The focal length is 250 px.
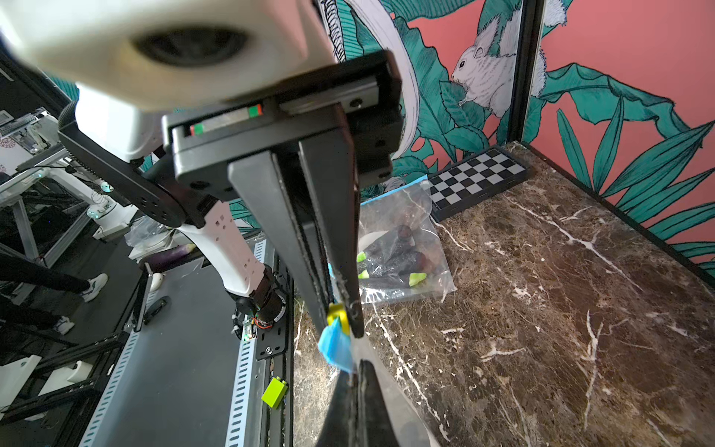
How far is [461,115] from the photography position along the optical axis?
699mm

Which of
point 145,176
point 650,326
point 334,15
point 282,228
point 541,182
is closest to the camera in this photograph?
point 282,228

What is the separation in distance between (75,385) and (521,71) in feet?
4.469

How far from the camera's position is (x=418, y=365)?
442 mm

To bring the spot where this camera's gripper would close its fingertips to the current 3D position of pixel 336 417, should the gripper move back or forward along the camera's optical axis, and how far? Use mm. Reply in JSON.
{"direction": "back", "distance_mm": 28}

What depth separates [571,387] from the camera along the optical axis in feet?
1.192

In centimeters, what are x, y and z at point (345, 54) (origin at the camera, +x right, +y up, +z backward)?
(-2.0, 36.5, -55.8)

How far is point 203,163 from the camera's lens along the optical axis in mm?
94

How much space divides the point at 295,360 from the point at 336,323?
0.479 meters

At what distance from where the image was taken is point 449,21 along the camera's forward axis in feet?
1.820

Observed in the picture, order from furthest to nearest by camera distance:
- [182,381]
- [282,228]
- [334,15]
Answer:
[182,381]
[334,15]
[282,228]

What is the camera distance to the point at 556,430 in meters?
0.342

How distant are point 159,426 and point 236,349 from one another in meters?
0.190

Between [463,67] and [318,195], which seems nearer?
[318,195]

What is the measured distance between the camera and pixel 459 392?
40.0 centimetres

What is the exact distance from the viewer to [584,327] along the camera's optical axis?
403mm

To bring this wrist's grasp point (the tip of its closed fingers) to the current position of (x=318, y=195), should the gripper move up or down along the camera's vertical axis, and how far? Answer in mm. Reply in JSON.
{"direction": "up", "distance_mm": 63}

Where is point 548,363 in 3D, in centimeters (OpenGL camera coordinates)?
(30.2, -19.4, -38.8)

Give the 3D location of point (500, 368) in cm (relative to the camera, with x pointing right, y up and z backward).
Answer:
(23.6, -20.9, -40.3)

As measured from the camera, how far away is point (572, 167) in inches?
23.73

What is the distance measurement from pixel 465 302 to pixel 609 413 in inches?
8.68

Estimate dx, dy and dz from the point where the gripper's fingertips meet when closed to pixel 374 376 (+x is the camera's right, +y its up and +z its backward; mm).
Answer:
(6, 6, 12)

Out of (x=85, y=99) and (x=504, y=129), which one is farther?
(x=504, y=129)

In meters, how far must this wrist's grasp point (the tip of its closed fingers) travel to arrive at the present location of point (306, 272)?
0.040

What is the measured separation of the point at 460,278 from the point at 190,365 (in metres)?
0.637

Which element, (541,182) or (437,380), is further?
(541,182)

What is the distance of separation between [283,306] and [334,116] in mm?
561
